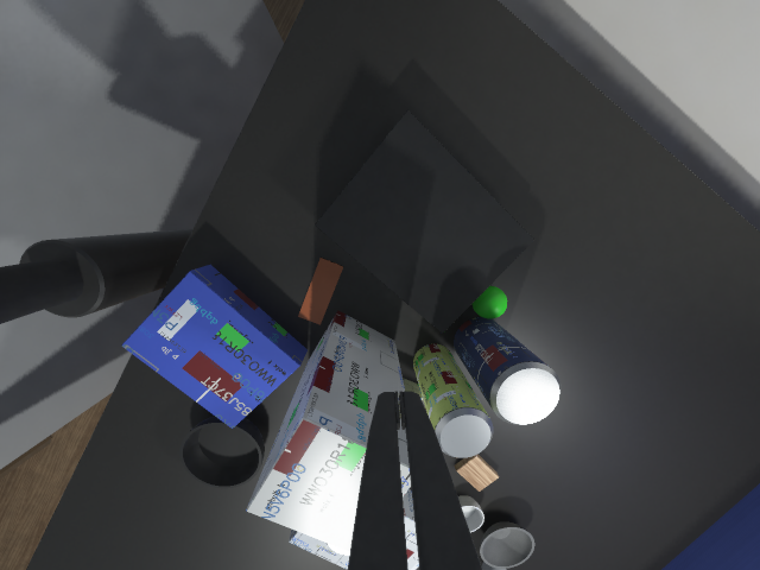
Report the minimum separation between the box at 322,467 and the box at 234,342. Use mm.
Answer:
8 millimeters
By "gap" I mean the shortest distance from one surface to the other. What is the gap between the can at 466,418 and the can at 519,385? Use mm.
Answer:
6 millimeters
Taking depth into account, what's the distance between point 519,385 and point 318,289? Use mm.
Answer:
235 millimeters
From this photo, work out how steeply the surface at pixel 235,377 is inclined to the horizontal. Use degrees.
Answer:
0°
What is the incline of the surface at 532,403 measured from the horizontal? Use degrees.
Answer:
0°
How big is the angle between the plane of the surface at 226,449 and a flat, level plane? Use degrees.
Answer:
0°
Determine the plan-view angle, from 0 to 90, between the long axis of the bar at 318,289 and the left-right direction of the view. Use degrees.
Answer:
67°
